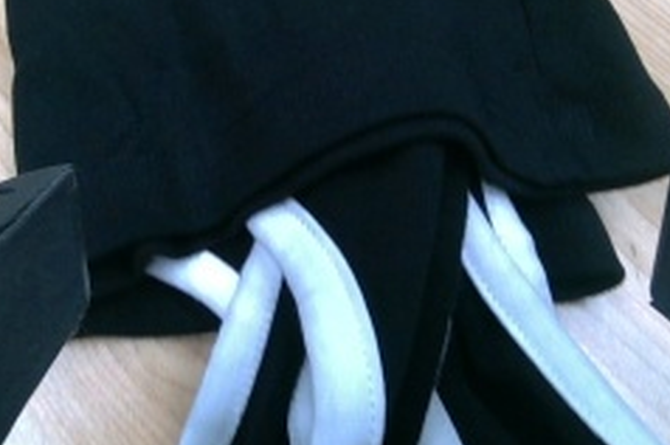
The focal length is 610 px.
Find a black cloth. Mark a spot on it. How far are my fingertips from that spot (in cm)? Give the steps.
Where the fingertips would meet: at (357, 176), depth: about 11.2 cm
Black cloth: at (325, 7), depth: about 13.0 cm
Forward = object depth - fingertip depth = 13.0 - 11.2 = 1.8 cm
Right of the fingertips: about -0.5 cm
Down from the fingertips: about -3.5 cm
Total distance = sqrt(forward^2 + right^2 + down^2) = sqrt(1.8^2 + (-0.5)^2 + (-3.5)^2) = 4.0 cm
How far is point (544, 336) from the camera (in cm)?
12.4
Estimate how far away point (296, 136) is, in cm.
11.9
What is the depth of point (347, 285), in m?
0.104
